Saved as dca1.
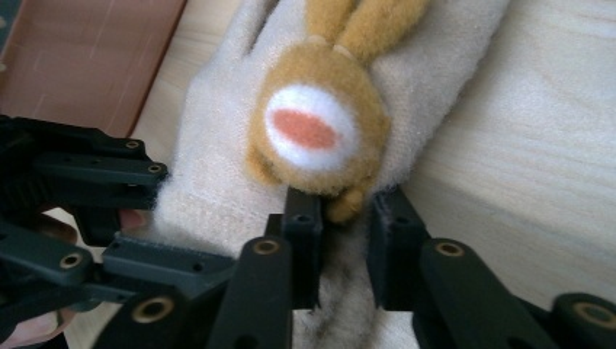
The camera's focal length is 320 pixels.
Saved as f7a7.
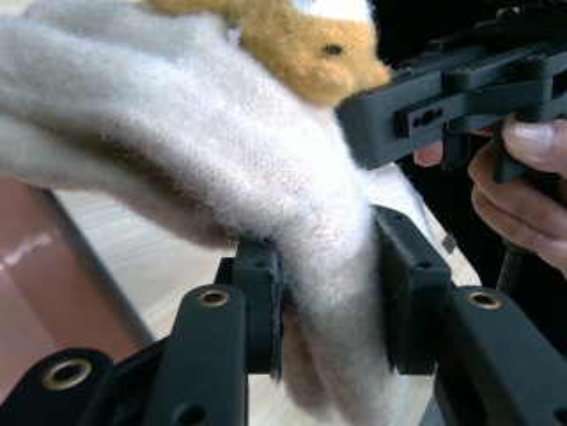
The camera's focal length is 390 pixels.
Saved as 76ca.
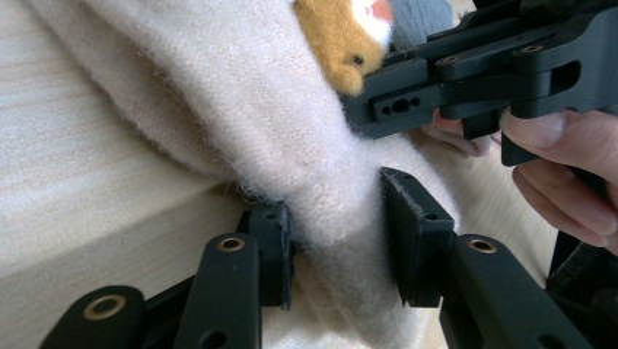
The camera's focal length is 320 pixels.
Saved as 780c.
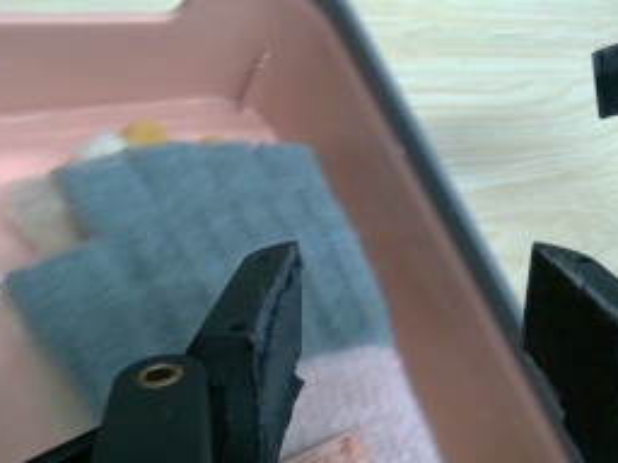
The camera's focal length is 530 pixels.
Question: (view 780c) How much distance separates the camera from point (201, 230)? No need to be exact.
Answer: Roughly 18 centimetres.

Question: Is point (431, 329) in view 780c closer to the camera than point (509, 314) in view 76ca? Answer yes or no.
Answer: No.

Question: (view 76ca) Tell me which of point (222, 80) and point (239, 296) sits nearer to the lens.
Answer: Point (239, 296).

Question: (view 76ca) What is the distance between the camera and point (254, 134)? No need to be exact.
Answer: Roughly 9 centimetres.

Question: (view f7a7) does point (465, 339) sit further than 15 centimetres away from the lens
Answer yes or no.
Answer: No.

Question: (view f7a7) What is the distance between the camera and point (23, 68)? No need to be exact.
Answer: Roughly 8 centimetres.

